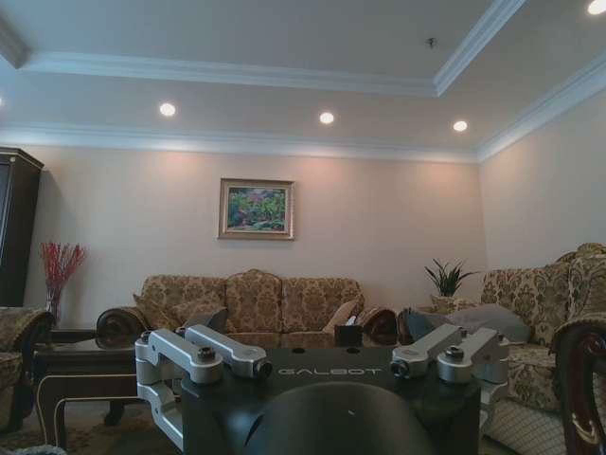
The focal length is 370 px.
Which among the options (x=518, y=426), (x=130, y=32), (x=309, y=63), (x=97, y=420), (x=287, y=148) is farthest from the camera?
(x=287, y=148)

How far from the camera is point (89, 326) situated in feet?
9.73

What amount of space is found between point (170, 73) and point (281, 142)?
4.640ft

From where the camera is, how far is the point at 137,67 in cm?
297.1

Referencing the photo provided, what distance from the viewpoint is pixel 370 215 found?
4.06m

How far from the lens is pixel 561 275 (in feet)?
7.21

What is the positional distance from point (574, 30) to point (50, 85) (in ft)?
13.27

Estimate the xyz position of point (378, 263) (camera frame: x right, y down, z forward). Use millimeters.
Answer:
(856, 360, 3959)

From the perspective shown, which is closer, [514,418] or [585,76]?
[514,418]

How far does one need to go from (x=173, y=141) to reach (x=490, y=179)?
3.51 meters

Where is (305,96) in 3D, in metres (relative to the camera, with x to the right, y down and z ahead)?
(0.065, -1.190, 3.286)

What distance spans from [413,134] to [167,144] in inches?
104.25

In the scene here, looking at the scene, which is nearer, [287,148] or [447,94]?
[447,94]

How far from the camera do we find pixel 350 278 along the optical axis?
3.90 metres

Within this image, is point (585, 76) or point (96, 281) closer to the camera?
point (585, 76)

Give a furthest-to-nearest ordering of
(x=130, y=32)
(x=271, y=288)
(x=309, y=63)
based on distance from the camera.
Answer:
(x=271, y=288)
(x=309, y=63)
(x=130, y=32)

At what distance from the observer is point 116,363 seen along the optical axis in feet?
5.17

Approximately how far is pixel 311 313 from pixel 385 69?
7.314ft

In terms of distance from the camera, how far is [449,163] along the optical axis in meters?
4.31

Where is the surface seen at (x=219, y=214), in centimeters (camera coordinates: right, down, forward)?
(-81.9, -16.2, 385.8)

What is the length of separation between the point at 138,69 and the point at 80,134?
133.3cm

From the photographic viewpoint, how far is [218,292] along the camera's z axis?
341.5 centimetres

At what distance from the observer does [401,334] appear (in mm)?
2735
